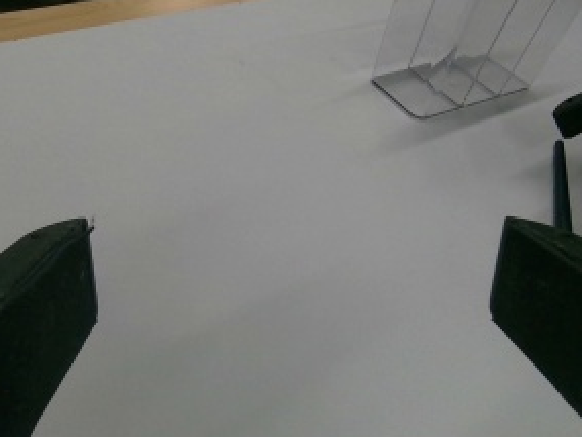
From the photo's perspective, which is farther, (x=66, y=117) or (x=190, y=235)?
(x=66, y=117)

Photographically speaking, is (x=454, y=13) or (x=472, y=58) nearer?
(x=454, y=13)

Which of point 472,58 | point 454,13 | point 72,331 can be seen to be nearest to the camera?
point 72,331

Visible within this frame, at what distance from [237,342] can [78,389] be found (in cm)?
6.7

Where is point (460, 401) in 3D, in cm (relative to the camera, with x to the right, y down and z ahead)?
(7.0, 7.6, 19.4)

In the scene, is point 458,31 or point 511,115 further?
point 511,115

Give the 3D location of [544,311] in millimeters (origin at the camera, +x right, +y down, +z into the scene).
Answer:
(46, 17, 86)

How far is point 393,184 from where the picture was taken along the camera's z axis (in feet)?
0.91

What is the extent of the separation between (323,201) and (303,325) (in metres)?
0.08

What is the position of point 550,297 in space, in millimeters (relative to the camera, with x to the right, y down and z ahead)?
(46, 14, 84)

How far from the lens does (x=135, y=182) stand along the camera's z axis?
24.7 cm

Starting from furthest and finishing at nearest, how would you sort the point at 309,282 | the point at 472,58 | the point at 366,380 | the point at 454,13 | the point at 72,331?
the point at 472,58 → the point at 454,13 → the point at 309,282 → the point at 366,380 → the point at 72,331

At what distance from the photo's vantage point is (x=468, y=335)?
0.21 meters

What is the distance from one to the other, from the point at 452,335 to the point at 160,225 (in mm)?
153

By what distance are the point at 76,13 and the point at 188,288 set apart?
0.34 m

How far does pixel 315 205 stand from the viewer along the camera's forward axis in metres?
0.26

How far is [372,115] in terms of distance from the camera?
0.32 metres

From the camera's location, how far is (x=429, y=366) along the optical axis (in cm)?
20.2

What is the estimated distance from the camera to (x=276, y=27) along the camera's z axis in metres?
0.39

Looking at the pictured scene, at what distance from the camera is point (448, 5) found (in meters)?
0.27

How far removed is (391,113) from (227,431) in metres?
0.24

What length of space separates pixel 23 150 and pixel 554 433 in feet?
0.99

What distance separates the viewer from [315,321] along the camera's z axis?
8.18 inches
